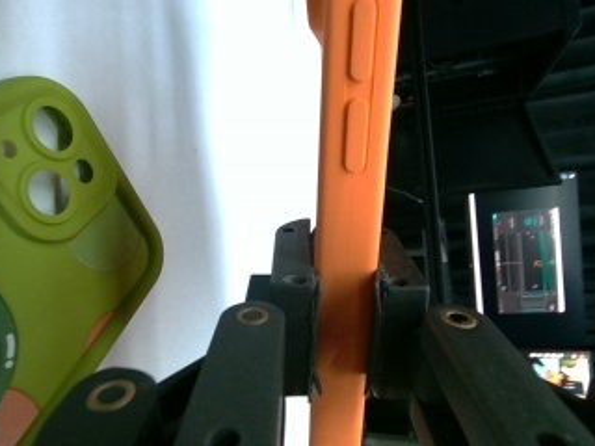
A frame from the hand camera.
The spot at pixel (409, 196) closer than the spot at pixel (356, 301)? (Y/N)
N
Give me the range from the camera to the spot at pixel (54, 303). Measure in centimeters. Just the number.
10.7
please estimate depth for the spot at pixel (357, 342)
Measure in centimeters. Just the number.
8.4
is the spot at pixel (508, 151) further away than 71 cm from cam
(Y/N)
Y
Any idea how far the spot at pixel (357, 342) is from the spot at pixel (508, 151), in centimeters? Just the number.
161.7
